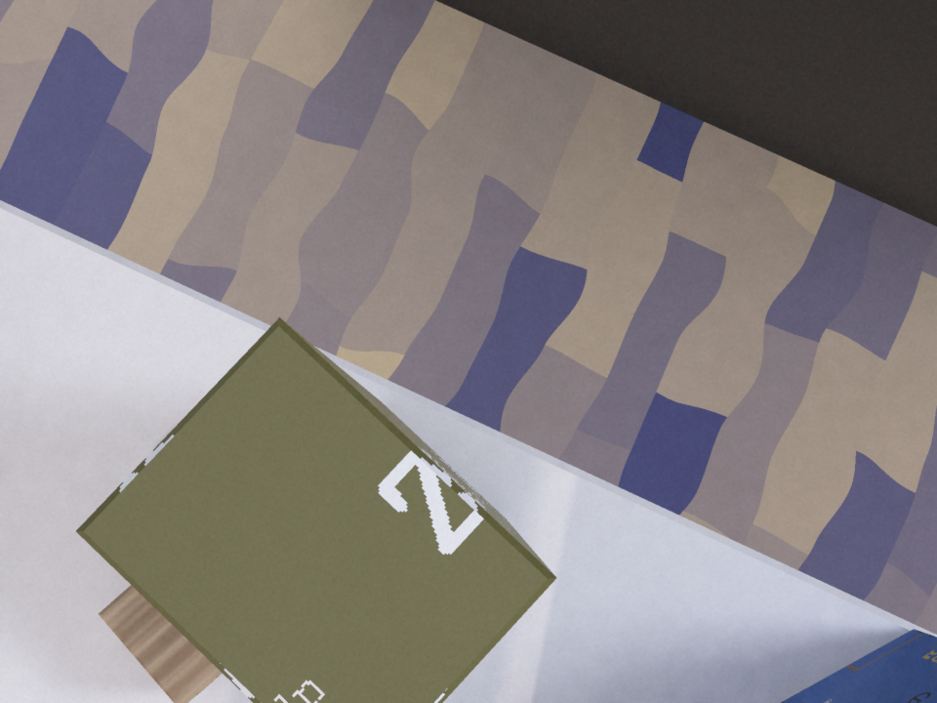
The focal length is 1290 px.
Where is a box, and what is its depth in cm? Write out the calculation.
Pixel: (315, 540)
Edge pixels: (180, 421), (458, 685)
Span in pixels = √((458 − 180)² + (685 − 421)²) = 383 px
True span ≈ 4.3 cm
Depth = focal length × true span ÷ span in pixels = 1290 × 4.3 ÷ 383 = 14.5 cm
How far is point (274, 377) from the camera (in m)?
0.148
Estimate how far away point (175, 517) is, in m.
0.147
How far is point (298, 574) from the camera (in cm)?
14.6
